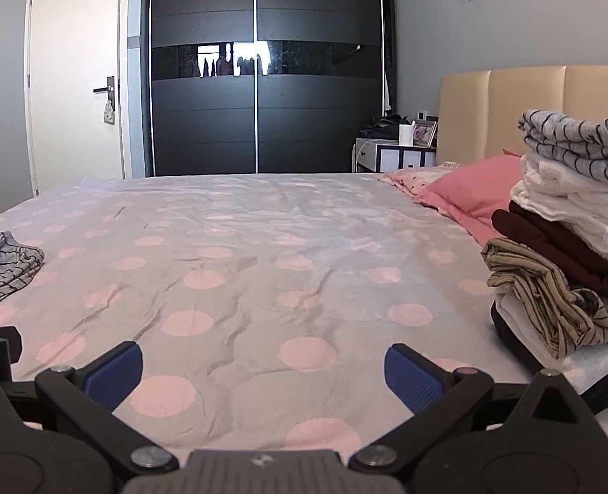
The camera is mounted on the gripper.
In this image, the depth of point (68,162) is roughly 2.34 m.
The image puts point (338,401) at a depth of 0.38 m.
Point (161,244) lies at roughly 0.80 m from the camera.
